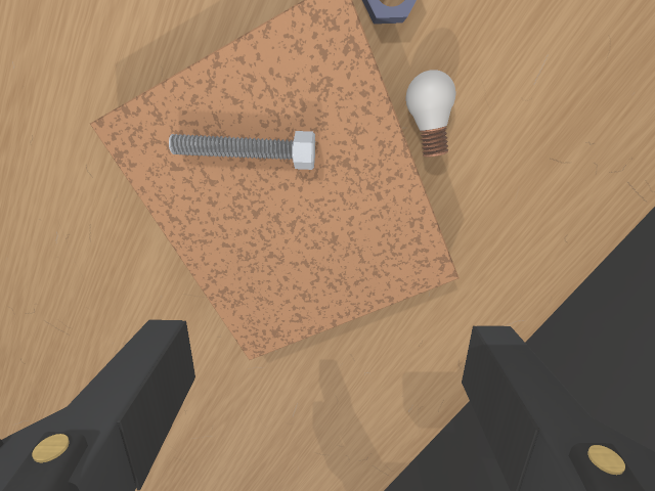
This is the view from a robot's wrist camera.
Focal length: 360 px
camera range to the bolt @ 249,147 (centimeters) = 17.0
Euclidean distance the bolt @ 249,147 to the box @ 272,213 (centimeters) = 3.8
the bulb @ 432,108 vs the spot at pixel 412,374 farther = spot at pixel 412,374
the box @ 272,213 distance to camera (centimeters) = 19.4
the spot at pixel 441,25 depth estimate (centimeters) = 18.3
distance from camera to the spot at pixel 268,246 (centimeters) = 20.1
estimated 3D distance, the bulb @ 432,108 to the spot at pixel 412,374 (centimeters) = 18.6
